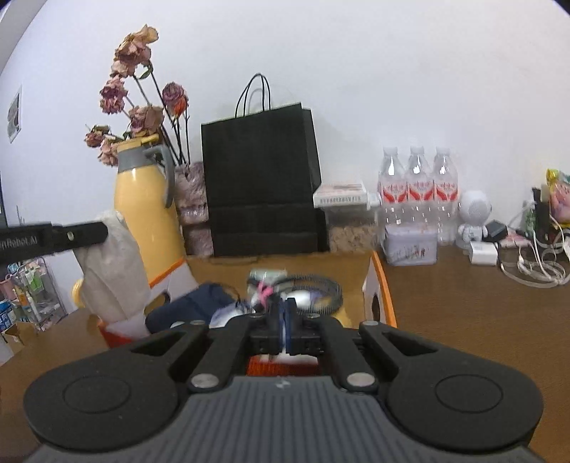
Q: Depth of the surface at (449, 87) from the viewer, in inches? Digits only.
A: 17.9
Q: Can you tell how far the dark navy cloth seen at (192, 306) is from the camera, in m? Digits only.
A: 0.335
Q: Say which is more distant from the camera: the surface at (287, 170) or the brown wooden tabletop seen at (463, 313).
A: surface at (287, 170)
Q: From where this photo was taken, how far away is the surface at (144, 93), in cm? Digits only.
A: 66.1
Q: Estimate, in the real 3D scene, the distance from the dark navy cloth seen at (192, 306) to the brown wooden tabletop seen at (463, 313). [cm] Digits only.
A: 37.9
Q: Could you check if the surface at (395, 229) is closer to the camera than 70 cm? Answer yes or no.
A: Yes.
